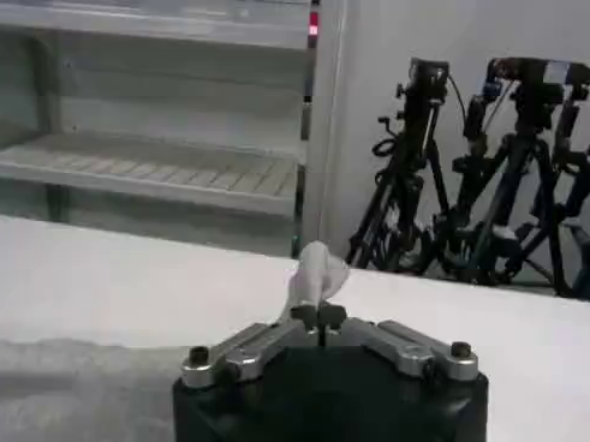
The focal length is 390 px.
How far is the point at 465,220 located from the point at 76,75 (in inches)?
49.78

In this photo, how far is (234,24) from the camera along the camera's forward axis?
0.807m

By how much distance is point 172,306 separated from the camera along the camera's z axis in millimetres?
439

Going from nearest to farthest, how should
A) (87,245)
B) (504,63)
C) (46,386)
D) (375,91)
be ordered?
(46,386) < (87,245) < (504,63) < (375,91)

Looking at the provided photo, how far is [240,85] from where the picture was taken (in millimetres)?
1186

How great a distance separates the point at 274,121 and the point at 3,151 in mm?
778

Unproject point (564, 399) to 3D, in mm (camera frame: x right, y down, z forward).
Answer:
(259, 171, 363)

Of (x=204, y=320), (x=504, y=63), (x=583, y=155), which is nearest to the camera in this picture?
(x=204, y=320)

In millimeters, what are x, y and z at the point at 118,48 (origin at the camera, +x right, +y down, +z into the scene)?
(-538, -525, 1209)

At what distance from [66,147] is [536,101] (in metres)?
1.299

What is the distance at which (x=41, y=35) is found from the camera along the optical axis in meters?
1.211

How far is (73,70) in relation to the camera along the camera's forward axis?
126.4 cm

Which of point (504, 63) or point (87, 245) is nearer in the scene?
point (87, 245)

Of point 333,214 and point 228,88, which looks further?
point 333,214

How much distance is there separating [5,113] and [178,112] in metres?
0.491

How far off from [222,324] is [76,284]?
19.1cm

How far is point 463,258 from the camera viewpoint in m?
1.067

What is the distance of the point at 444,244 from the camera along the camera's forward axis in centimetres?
104.2

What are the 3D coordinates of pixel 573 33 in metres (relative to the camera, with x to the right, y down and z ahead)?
(0.857, -0.577, 1.174)

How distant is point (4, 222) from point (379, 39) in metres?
1.098

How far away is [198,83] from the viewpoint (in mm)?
1207

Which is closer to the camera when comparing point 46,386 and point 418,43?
point 46,386

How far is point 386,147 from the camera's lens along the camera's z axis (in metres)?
1.181
